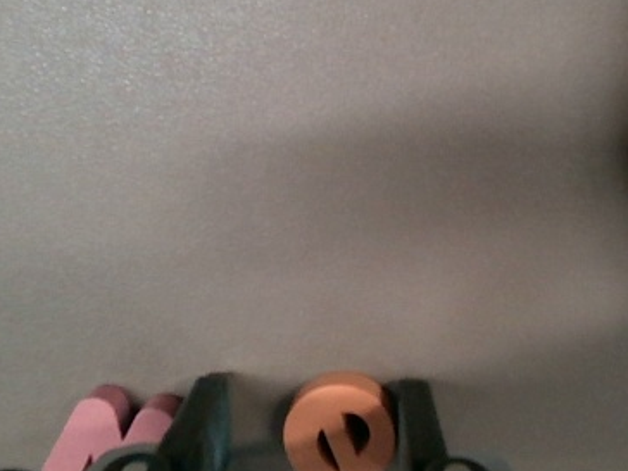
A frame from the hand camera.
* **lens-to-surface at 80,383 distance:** 16.6 centimetres.
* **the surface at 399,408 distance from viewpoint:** 15.5 centimetres.
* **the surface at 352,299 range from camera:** 15.4 centimetres.
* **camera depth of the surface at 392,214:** 14.9 centimetres.
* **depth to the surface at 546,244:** 14.7 centimetres.
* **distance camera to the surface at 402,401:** 14.7 centimetres.
